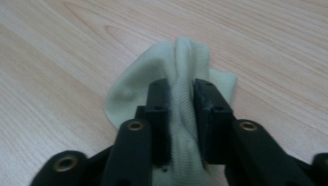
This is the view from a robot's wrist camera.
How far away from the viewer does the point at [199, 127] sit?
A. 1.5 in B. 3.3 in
B
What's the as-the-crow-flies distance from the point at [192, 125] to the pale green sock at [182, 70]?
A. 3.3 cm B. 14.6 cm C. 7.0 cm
A
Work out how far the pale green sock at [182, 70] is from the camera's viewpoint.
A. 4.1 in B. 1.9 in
A
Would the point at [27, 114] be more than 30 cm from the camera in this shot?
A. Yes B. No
B
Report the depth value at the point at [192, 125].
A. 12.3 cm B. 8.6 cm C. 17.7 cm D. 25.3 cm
B
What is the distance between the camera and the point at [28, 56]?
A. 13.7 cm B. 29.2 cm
A
